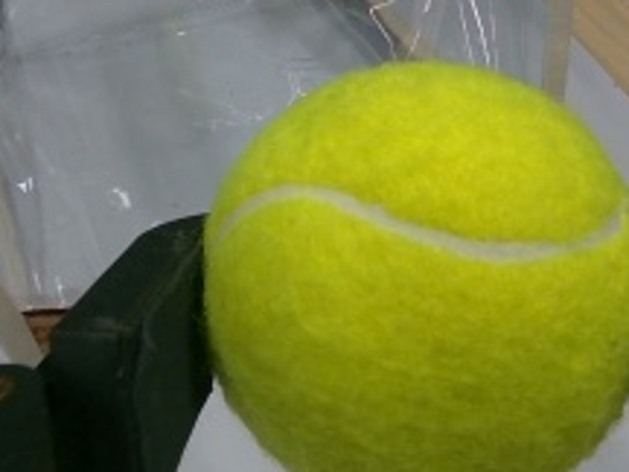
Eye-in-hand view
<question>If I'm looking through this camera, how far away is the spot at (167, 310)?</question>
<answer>Depth: 7.5 centimetres.</answer>
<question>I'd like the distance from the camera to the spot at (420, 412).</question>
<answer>Depth: 6.9 centimetres.</answer>
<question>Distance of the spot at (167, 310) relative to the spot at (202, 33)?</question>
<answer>approx 34.2 centimetres</answer>
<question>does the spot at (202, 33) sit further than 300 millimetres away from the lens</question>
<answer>Yes.</answer>
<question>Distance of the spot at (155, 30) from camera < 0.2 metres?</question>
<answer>No.</answer>
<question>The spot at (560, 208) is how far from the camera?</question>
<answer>7.1 centimetres, roughly.</answer>
